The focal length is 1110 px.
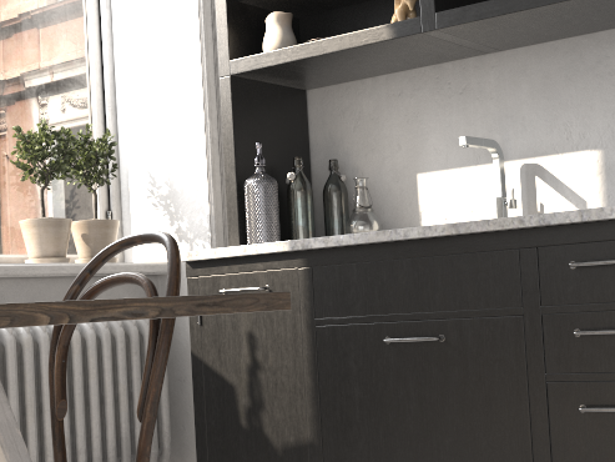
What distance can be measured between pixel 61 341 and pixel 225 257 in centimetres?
122

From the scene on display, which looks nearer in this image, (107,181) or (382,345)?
(382,345)

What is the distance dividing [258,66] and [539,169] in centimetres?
96

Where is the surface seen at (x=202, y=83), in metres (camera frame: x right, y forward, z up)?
(-0.38, 4.15, 0.55)

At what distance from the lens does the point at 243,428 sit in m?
3.36

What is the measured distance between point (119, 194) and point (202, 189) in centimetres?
44

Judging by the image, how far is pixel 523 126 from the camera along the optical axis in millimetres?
3463

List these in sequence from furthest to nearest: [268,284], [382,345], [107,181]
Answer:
[107,181], [268,284], [382,345]

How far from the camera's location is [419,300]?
2973mm

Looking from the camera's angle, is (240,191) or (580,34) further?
(240,191)

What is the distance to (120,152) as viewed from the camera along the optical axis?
4.41 metres

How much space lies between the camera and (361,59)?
3534 mm

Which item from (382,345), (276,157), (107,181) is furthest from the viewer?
(107,181)

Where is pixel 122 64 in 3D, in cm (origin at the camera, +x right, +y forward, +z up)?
(-72, 441, 65)

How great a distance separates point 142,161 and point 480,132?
1420mm

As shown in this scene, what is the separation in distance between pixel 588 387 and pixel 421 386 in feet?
1.60

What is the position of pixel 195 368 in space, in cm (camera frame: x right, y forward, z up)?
(-35, 349, -43)

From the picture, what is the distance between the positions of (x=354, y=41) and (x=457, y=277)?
34.6 inches

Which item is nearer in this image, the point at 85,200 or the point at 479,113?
the point at 479,113

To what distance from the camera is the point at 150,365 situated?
1.97m

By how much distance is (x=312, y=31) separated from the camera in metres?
3.96

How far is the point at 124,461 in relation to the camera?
3.82 metres

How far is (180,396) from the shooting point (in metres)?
4.19
